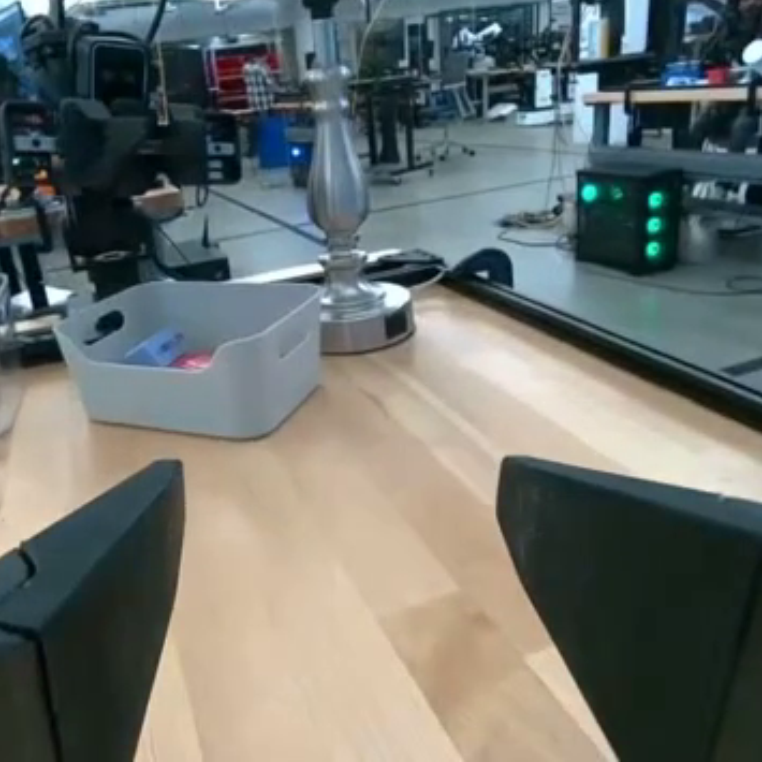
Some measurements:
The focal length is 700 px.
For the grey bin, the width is 20.7 cm.
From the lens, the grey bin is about 50.6 cm away.
